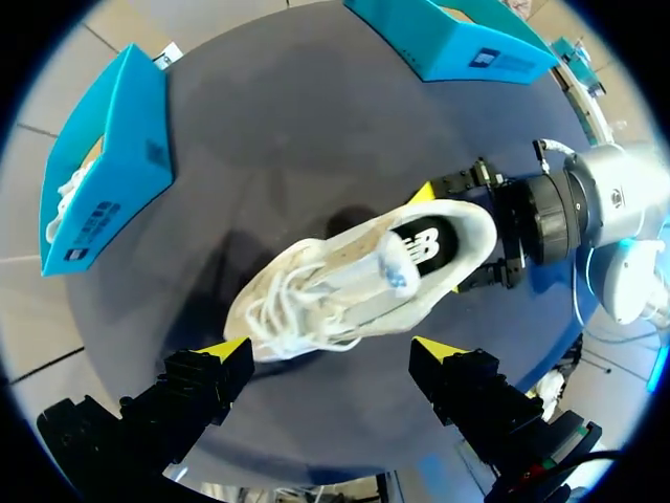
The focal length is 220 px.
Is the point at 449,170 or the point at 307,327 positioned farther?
the point at 449,170

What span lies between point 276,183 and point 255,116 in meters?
0.111

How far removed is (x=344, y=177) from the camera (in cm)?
25.3

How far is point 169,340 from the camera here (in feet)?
0.869

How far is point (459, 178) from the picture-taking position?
0.608 ft

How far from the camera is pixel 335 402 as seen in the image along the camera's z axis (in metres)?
0.269

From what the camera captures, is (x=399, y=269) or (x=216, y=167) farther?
(x=216, y=167)

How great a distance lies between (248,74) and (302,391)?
0.486 m

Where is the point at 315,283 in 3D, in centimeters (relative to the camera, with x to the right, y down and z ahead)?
(-1.3, 2.0, 16.5)

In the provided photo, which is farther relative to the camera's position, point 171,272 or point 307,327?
point 171,272

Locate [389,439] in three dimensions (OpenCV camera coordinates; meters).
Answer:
(0.098, 0.313, 0.274)

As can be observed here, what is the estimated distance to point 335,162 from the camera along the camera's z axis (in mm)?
252

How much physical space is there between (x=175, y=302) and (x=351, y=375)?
0.273 meters

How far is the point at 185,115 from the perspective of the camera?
0.808ft

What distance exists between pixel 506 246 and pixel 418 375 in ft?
0.522

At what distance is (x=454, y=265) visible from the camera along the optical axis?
191 millimetres

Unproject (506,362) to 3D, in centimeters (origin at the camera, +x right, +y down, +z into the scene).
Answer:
(30.5, 18.5, 26.7)

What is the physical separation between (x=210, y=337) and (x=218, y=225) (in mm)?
157

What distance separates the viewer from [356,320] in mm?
164

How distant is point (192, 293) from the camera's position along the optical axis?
261 millimetres

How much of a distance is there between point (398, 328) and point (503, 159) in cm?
31.7
